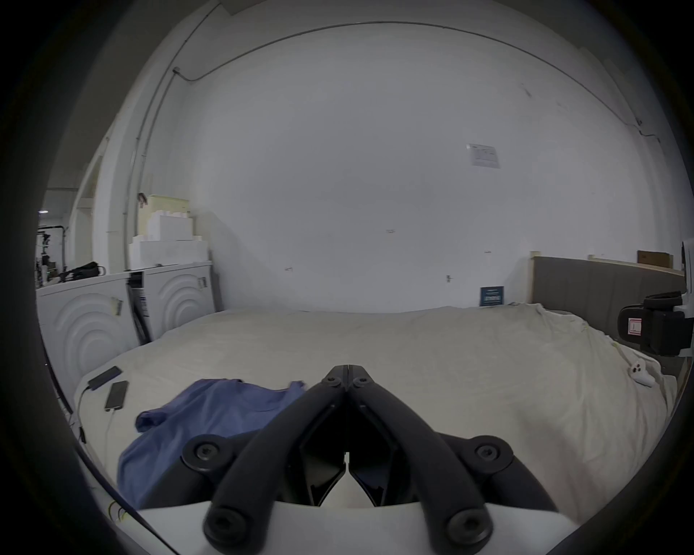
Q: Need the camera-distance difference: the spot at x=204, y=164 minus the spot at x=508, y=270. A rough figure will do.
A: approximately 10 inches
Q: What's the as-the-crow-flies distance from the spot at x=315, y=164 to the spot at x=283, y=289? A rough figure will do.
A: approximately 33 inches
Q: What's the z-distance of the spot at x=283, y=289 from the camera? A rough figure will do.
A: approximately 51 inches
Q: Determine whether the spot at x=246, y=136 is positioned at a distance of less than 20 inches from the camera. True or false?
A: false
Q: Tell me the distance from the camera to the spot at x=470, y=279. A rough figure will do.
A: approximately 43 inches
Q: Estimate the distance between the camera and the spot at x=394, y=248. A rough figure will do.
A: approximately 45 inches
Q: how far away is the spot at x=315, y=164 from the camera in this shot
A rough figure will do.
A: approximately 46 inches
